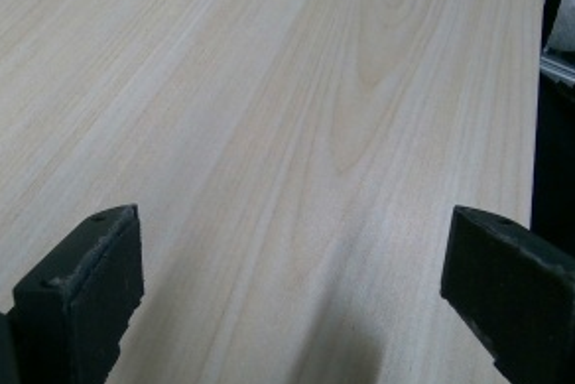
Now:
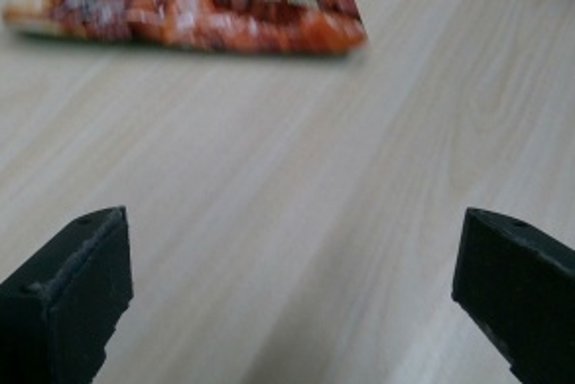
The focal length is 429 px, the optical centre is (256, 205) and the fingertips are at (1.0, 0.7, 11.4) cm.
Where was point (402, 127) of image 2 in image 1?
[305, 26]
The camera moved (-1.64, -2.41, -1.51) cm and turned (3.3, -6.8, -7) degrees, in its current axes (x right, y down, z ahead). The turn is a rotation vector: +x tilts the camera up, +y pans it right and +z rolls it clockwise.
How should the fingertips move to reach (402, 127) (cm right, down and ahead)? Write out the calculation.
Match in image 1: (305, 26)
Lens distortion: small
Without the rotation = (305, 26) rotated by (-3.3, 6.8, 7) degrees = (376, 61)
Parallax in y = 61 - 127 = -66 px
Pixels from centre = 61 - 205 = -144 px
Depth = (focal length * move down - pixels from centre * move ahead) / parallax = (429 * (-2.41) - (-144) * (-1.51)) / (-66) = (-1033.89 - 217.44) / (-66) = -1251.33 / (-66) = 19.0 cm
Right of the camera = (x - centre x) * depth / focal length = (402 - 256) * 19.0 / 429 = 6.5 cm
Down from the camera = (y - centre y) * depth / focal length = (127 - 205) * 19.0 / 429 = -3.5 cm
Offset = (right, down, depth) - fingertips = (6.5, -3.5, 19.0) - (1.0, 0.7, 11.4) = (5.5, -4.2, 7.6) cm
Between the fingers? no
